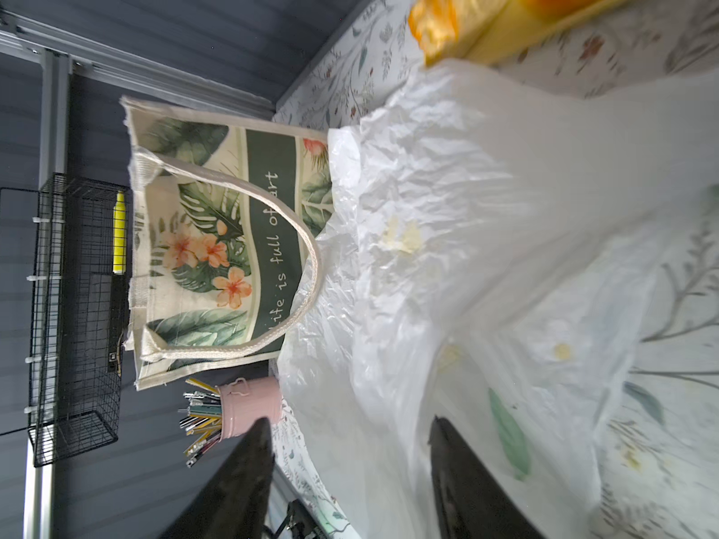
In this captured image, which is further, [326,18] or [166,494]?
[166,494]

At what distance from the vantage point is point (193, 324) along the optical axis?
0.985 feet

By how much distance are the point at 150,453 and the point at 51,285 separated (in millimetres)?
346

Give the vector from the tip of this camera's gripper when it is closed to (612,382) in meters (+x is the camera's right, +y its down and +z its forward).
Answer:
(0.159, 0.016, 0.096)

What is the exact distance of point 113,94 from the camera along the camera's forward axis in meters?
0.555

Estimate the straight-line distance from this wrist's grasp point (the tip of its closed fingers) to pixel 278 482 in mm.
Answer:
661

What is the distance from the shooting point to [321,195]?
0.403 m

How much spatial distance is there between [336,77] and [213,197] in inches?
10.81

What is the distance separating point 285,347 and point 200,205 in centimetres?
16.6

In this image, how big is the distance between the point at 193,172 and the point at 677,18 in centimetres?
35.0

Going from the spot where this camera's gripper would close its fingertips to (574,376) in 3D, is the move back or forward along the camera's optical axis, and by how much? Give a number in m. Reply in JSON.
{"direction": "forward", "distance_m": 0.101}

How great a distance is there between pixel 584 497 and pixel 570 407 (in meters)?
0.055

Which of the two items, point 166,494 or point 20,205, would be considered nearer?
point 20,205

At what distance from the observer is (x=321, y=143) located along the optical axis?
39.0 centimetres

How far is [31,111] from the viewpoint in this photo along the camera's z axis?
19.21 inches

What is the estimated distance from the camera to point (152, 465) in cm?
59.6

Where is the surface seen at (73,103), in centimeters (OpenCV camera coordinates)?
(-51.0, -27.9, 52.1)

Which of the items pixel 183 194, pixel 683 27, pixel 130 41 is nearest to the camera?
pixel 683 27

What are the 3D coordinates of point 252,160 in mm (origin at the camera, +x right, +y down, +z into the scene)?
(-122, -117, 340)

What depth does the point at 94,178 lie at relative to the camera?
0.540m

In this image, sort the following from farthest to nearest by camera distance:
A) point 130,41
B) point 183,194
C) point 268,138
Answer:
point 130,41 > point 268,138 > point 183,194

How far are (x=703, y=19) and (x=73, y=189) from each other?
768 mm

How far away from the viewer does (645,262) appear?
17.9cm

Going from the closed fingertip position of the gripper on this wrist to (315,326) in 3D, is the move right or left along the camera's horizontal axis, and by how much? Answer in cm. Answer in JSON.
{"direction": "left", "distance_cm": 4.4}

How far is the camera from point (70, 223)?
513mm

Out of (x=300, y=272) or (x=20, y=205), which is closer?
(x=300, y=272)

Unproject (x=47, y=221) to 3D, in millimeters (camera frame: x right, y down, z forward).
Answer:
(-518, -75, 489)
